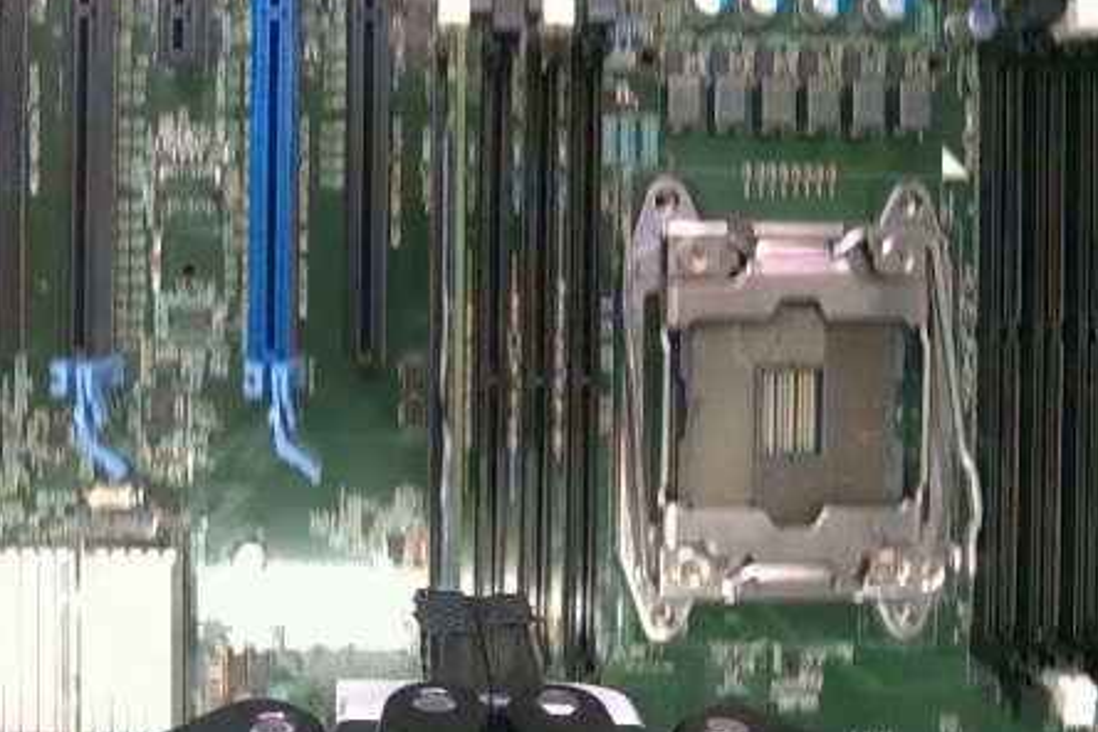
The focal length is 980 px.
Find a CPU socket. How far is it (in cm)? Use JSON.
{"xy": [785, 399], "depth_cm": 22.0}
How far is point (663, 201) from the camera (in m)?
0.224
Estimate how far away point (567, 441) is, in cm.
22.0
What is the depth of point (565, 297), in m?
0.220
